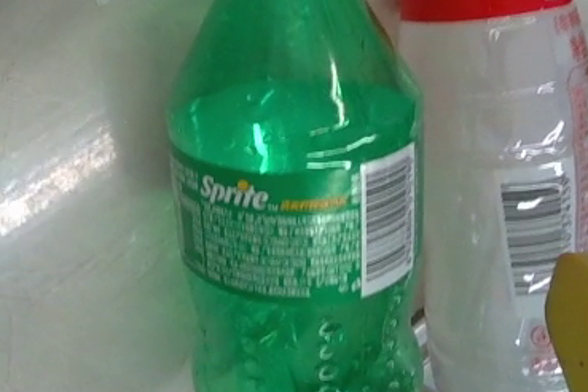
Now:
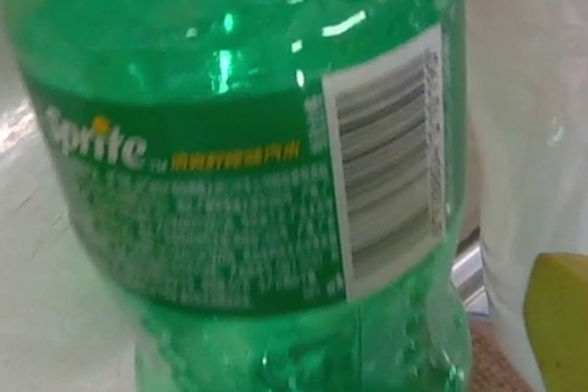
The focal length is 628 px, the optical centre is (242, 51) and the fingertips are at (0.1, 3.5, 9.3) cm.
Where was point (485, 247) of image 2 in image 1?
[429, 315]
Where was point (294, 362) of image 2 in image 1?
[326, 338]
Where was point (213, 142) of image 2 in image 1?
[304, 194]
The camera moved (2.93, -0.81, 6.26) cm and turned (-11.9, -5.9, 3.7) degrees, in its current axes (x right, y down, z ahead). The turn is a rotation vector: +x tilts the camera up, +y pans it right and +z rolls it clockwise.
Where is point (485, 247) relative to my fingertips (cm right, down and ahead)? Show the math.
In image 1: (429, 315)
Lens distortion: small
Corrected for the turn = (429, 315) rotated by (11.9, 5.9, -3.7) degrees = (500, 165)
Disparity in y = 165 - 247 = -82 px
Pixels from centre = 165 - 51 = 114 px
Depth = (focal length * move down - pixels from centre * move ahead) / disparity = (628 * (-0.81) - 114 * 6.26) / (-82) = (-508.68 - 713.64) / (-82) = -1222.32 / (-82) = 14.9 cm
Right of the camera = (x - centre x) * depth / focal length = (485 - 242) * 14.9 / 628 = 5.8 cm
Down from the camera = (y - centre y) * depth / focal length = (247 - 51) * 14.9 / 628 = 4.7 cm
From the fingertips = (right, down, depth) - fingertips = (5.8, 4.7, 14.9) - (0.1, 3.5, 9.3) = (5.7, 1.2, 5.6) cm
Between the fingers? no
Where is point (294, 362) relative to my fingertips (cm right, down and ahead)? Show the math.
In image 1: (326, 338)
Lens distortion: small
Corrected for the turn = (326, 338) rotated by (11.9, 5.9, -3.7) degrees = (399, 188)
Disparity in y = 188 - 362 = -174 px
Pixels from centre = 188 - 51 = 137 px
Depth = (focal length * move down - pixels from centre * move ahead) / disparity = (628 * (-0.81) - 137 * 6.26) / (-174) = (-508.68 - 857.62) / (-174) = -1366.3 / (-174) = 7.9 cm
Right of the camera = (x - centre x) * depth / focal length = (294 - 242) * 7.9 / 628 = 0.7 cm
Down from the camera = (y - centre y) * depth / focal length = (362 - 51) * 7.9 / 628 = 3.9 cm
From the fingertips = (right, down, depth) - fingertips = (0.7, 3.9, 7.9) - (0.1, 3.5, 9.3) = (0.6, 0.4, -1.4) cm
Between the fingers? yes
